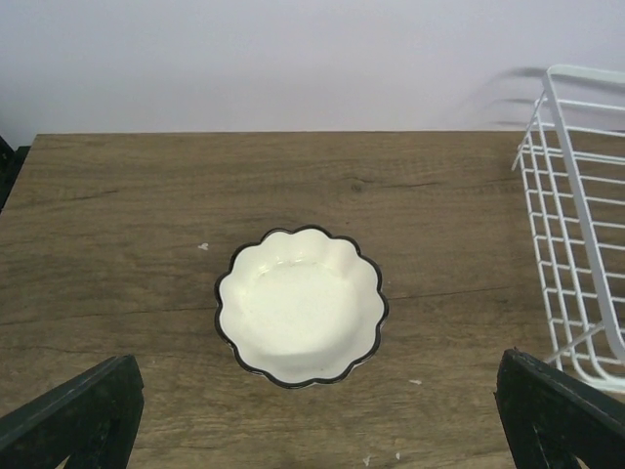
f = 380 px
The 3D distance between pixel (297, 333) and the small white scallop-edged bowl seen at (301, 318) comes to 0.014 meters.
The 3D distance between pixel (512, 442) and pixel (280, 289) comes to 0.276 meters.
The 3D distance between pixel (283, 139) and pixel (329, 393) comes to 0.299 meters.
